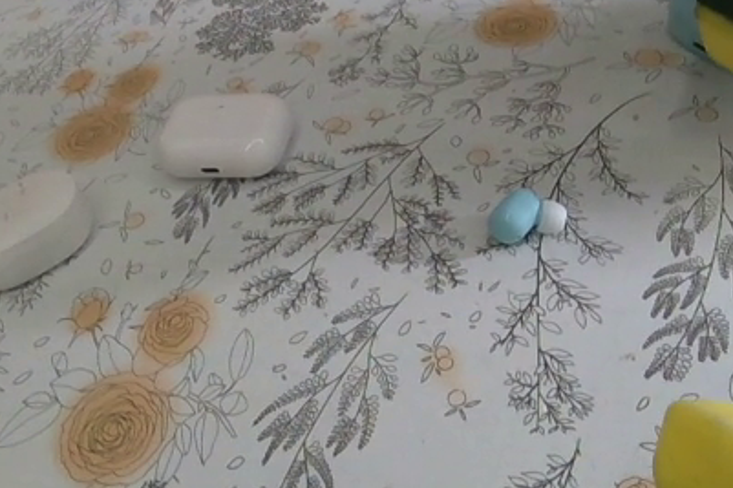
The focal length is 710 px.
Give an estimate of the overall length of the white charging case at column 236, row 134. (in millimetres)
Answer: 59 mm.
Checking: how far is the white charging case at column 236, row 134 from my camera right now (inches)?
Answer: 12.1 in.
